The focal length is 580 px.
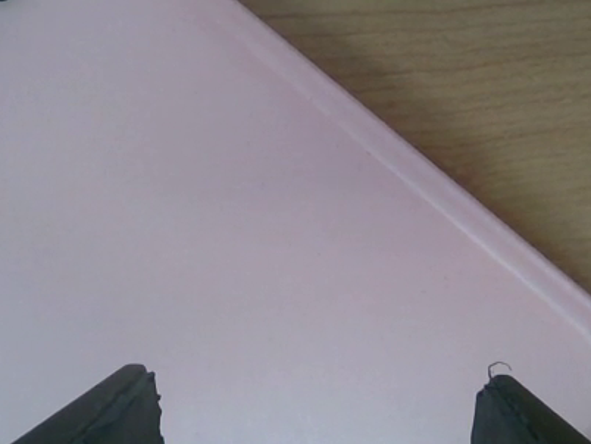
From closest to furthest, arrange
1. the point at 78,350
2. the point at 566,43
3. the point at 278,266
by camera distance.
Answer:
1. the point at 566,43
2. the point at 278,266
3. the point at 78,350

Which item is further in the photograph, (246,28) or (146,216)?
(146,216)

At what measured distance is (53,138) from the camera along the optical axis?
19.7 centimetres

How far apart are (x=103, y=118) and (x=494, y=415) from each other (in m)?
0.156

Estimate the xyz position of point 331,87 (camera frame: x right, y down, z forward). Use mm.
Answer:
(10, -38, 161)

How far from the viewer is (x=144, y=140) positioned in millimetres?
190

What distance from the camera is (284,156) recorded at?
0.179 meters

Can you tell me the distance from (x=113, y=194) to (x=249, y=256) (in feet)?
0.167

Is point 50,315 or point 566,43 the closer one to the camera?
point 566,43

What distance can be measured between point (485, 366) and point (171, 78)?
133 mm

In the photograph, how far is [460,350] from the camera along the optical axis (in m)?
0.175

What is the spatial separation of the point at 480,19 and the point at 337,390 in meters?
0.122

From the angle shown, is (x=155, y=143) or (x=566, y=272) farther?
(x=155, y=143)

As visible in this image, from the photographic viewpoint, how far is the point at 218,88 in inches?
7.15

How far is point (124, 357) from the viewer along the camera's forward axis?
0.662ft

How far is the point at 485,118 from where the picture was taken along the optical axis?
16.7 cm

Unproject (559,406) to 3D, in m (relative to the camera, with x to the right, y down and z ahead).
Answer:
(0.078, 0.055, 0.170)

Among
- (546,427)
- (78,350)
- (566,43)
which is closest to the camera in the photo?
(546,427)

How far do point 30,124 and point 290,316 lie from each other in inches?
4.35

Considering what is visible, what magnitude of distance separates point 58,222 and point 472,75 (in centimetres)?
14.5

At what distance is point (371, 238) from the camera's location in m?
0.177

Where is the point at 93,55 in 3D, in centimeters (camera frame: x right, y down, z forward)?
(-6.7, -5.5, 19.0)

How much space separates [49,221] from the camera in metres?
0.202
